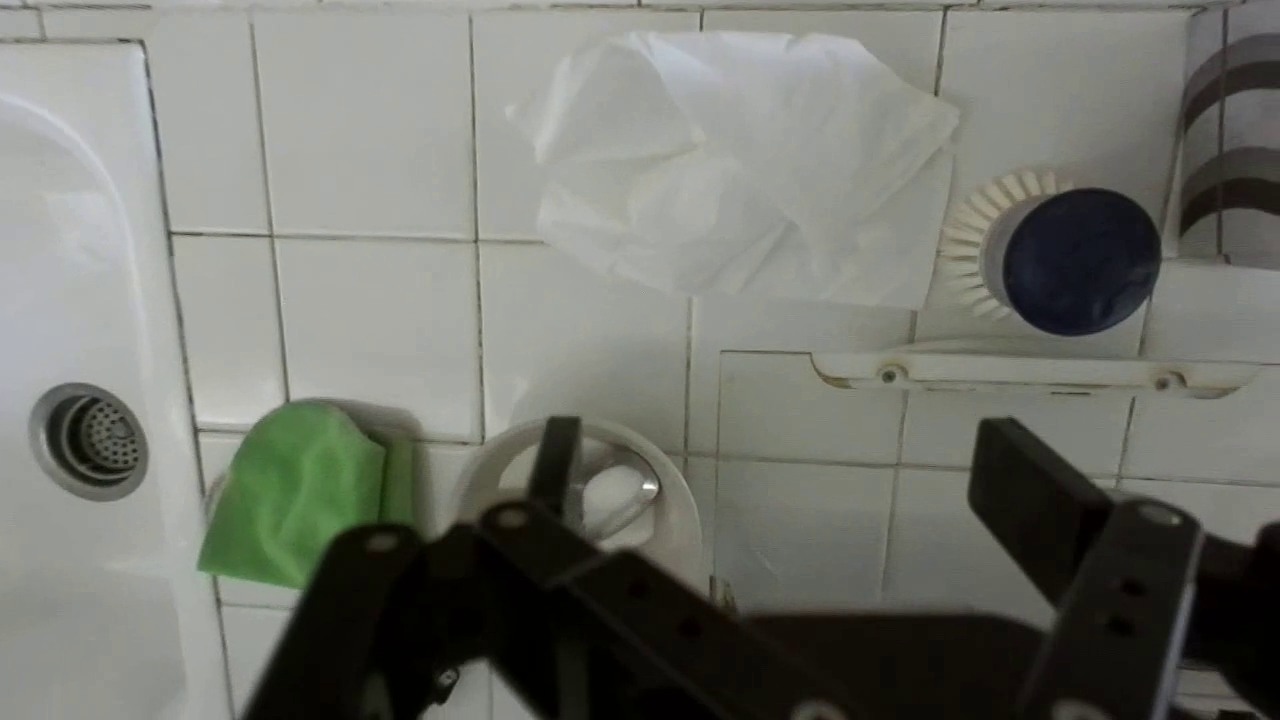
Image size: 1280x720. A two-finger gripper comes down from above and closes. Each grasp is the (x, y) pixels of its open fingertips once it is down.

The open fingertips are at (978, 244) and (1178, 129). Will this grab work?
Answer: No

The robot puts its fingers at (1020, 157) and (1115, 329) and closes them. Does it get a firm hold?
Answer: Yes

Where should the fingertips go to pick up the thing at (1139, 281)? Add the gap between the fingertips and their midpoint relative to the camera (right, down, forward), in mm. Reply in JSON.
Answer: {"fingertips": [[1017, 344], [1086, 163]], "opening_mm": 80, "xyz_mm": [177, -45, 318]}

